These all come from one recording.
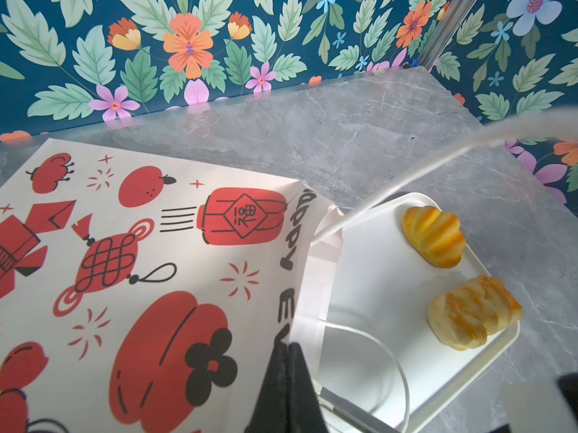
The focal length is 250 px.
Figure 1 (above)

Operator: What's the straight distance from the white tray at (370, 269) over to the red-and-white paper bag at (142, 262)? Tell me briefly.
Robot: Straight line: 26.2cm.
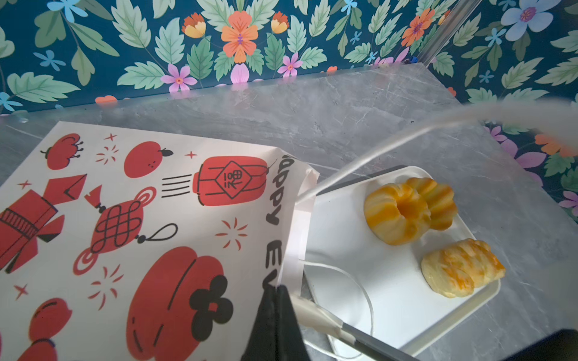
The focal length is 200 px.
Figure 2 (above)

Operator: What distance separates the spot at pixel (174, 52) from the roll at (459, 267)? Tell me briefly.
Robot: Around 54.2cm, point to point.
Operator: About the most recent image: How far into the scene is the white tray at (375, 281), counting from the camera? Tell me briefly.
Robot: Approximately 29.0cm.
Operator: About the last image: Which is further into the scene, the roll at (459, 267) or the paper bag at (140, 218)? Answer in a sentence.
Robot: The roll is deeper.
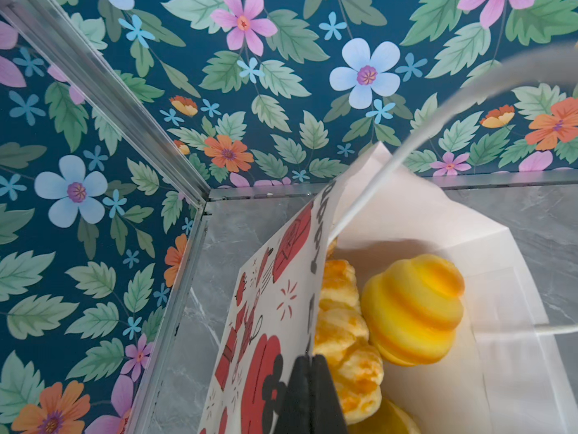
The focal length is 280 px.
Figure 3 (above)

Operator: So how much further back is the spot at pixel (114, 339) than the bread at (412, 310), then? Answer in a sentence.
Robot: Depth difference is 26.5cm.
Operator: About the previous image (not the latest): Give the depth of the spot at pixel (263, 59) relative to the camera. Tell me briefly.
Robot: 42.8cm or so.
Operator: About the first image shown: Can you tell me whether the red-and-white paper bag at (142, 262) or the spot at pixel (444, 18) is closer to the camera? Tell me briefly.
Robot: Closer: the red-and-white paper bag at (142, 262)
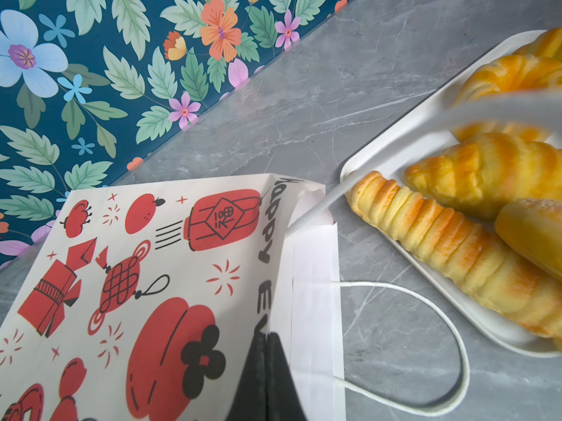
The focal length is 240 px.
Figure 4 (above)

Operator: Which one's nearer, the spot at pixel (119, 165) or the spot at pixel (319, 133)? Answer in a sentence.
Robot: The spot at pixel (319, 133) is nearer the lens.
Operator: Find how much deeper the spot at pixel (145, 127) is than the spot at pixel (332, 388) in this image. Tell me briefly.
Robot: About 20.8cm further away.
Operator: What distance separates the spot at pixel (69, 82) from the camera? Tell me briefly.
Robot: Roughly 31.6cm.
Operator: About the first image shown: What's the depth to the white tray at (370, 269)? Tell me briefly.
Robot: Depth: 32.6cm.
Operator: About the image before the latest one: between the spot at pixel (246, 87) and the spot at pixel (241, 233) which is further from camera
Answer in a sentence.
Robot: The spot at pixel (241, 233) is the more distant one.
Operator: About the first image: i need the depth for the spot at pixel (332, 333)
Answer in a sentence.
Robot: It's about 28.0cm away.
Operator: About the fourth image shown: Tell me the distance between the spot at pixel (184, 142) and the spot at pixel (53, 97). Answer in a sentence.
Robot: That's roughly 17.9cm.
